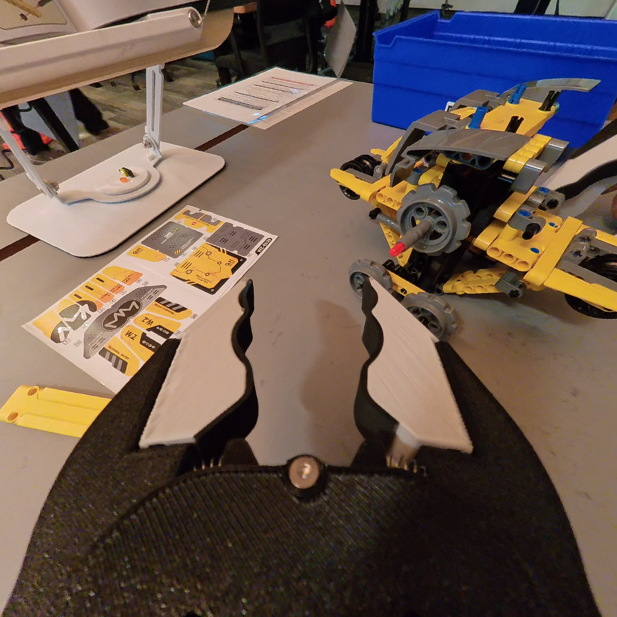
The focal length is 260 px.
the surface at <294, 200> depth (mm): 310
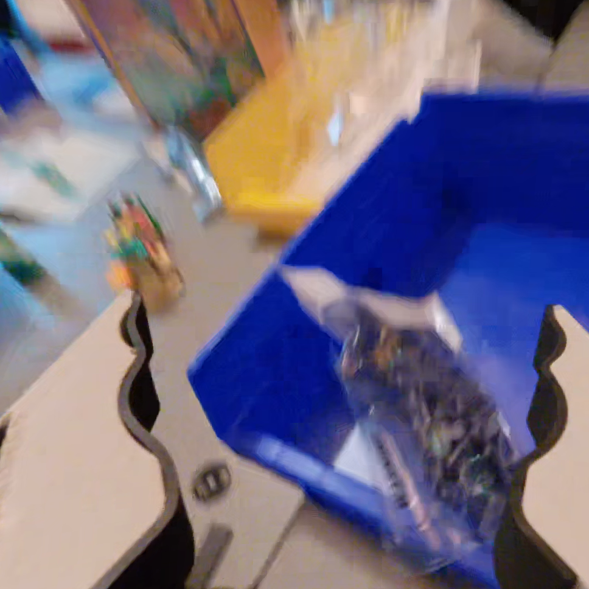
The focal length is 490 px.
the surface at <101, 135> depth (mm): 919
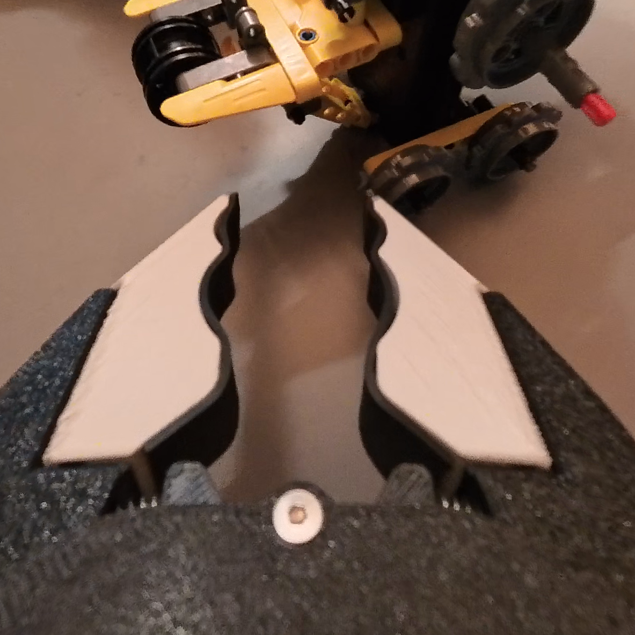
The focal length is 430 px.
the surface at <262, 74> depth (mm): 119
